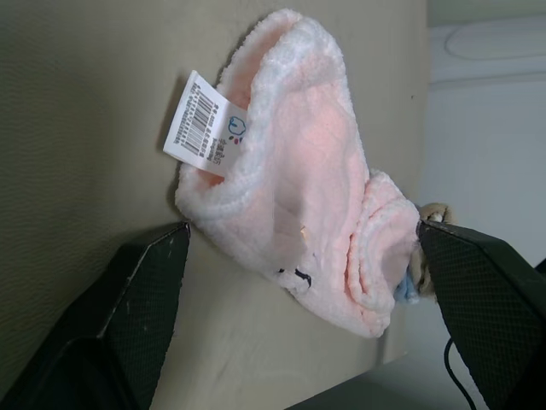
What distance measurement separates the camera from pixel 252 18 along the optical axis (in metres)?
0.115

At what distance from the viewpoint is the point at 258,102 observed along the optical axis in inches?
3.84

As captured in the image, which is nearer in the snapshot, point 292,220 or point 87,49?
point 87,49

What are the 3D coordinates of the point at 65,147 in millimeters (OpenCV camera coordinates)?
(-44, -13, 71)

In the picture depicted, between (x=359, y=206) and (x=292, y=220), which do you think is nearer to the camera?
(x=292, y=220)

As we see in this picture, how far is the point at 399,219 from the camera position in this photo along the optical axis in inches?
9.01

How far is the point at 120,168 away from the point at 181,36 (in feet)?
0.134

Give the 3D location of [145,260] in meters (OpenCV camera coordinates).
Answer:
(-0.027, 0.012, 0.071)

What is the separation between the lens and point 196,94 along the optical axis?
0.300 feet

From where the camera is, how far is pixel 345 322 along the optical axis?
0.211 metres

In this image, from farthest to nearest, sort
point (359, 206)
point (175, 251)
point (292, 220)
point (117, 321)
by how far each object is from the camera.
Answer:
point (359, 206) > point (292, 220) > point (175, 251) > point (117, 321)

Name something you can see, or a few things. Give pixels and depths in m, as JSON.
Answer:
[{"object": "barcode label", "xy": [206, 128], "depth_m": 0.095}]

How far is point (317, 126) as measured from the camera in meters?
0.146

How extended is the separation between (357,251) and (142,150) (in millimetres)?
153

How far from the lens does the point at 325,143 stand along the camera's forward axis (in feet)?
0.505

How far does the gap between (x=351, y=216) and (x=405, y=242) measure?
0.250ft

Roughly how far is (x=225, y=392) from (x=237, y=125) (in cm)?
9.7

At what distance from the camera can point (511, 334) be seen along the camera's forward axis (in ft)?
0.209
